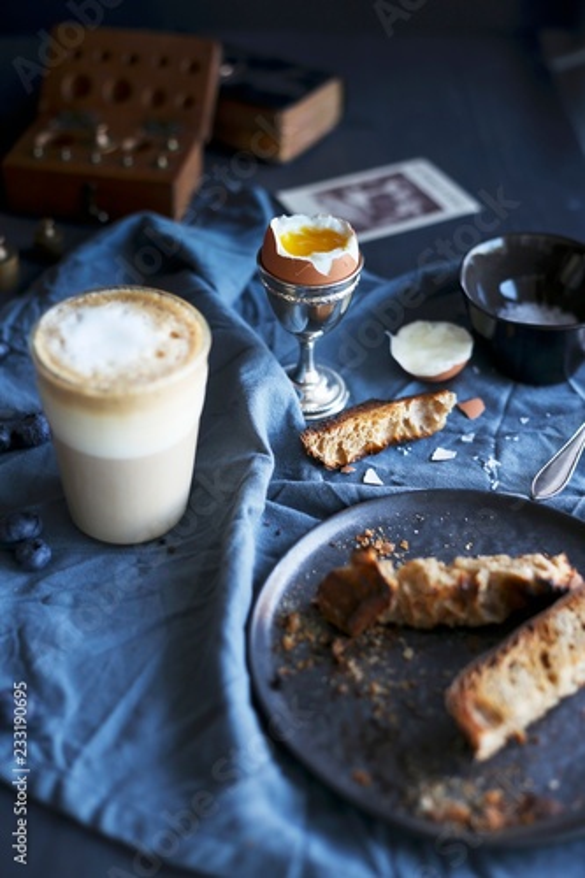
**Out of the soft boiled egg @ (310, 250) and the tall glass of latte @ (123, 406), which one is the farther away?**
The soft boiled egg

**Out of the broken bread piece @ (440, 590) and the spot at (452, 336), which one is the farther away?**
The spot at (452, 336)

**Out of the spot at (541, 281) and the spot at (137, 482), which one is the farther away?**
The spot at (541, 281)

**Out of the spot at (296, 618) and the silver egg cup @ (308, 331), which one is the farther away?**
The silver egg cup @ (308, 331)

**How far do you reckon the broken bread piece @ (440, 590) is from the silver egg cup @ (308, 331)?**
16.8 centimeters

